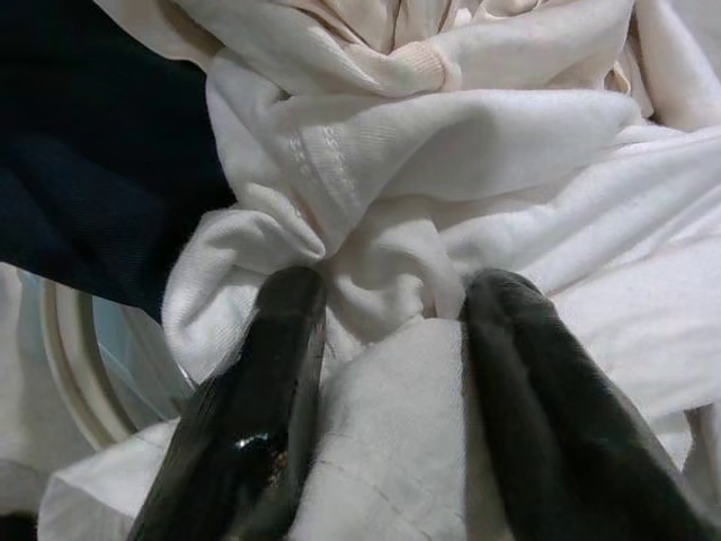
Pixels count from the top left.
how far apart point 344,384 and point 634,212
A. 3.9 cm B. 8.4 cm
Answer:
B
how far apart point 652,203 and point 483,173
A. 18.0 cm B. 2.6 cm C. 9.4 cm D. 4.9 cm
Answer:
D
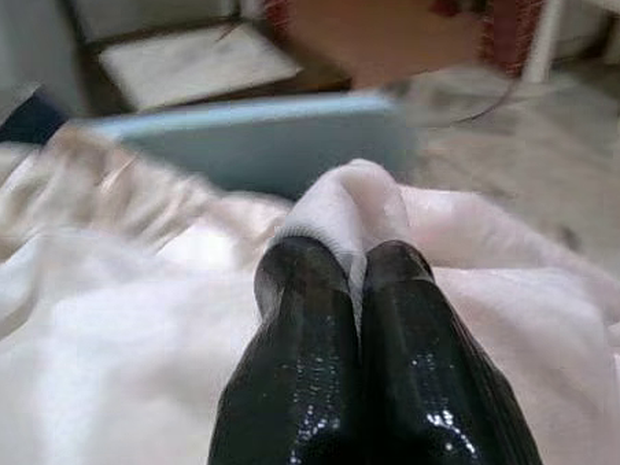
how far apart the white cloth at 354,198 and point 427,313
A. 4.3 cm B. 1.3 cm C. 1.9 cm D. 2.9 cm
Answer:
A
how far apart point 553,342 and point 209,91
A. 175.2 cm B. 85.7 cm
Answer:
B
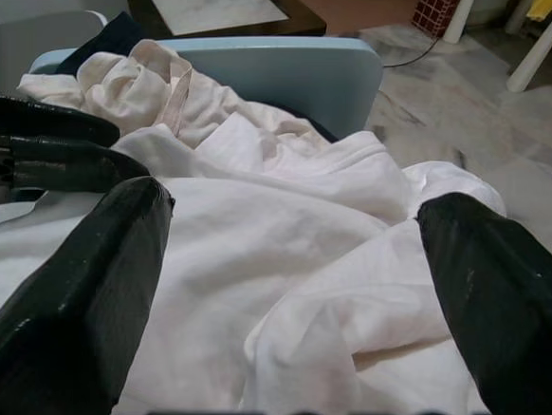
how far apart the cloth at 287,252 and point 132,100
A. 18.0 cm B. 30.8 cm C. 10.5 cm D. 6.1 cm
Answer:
A
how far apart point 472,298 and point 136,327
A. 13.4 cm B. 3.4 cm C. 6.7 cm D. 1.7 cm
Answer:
C
